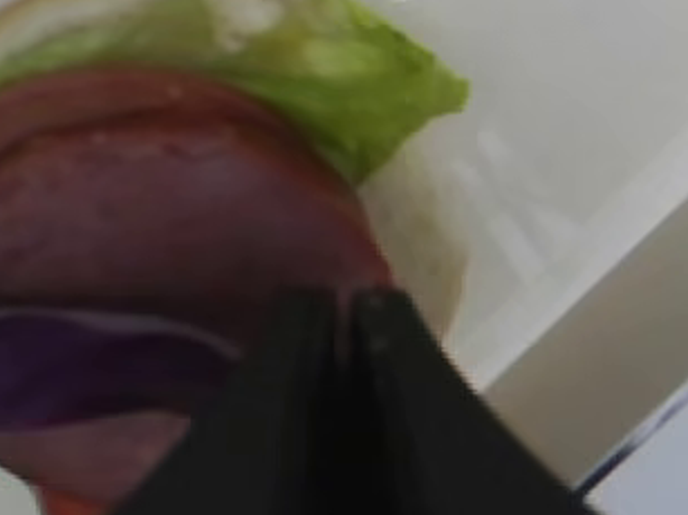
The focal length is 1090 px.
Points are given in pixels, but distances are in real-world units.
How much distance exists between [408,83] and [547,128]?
0.04 meters

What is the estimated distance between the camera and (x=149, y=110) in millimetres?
137

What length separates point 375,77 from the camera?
15.3 centimetres

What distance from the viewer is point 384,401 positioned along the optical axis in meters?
0.09

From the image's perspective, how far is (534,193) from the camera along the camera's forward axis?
0.619ft

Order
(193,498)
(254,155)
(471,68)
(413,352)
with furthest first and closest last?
(471,68)
(254,155)
(413,352)
(193,498)

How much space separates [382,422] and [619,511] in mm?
153

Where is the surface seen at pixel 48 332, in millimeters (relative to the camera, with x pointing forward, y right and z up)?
(133, -35, -9)

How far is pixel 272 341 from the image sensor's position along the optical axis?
0.10 m

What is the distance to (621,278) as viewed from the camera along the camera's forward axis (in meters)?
0.20

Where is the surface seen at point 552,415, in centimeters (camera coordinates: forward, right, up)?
(19.7, 3.6, -2.7)

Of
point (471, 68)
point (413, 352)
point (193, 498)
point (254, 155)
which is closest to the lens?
point (193, 498)

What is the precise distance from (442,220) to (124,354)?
0.07 m

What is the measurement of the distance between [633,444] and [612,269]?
3.1 cm

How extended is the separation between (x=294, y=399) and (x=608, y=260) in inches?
4.63

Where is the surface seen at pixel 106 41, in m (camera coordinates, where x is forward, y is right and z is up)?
(0.143, -0.032, 0.029)

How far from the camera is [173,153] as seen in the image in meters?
0.13

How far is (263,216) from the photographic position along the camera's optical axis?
140 mm

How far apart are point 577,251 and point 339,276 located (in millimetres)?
65

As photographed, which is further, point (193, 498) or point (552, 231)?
point (552, 231)

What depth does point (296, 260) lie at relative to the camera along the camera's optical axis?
14.4 centimetres

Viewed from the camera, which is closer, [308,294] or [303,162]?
[308,294]

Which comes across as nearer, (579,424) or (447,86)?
(447,86)
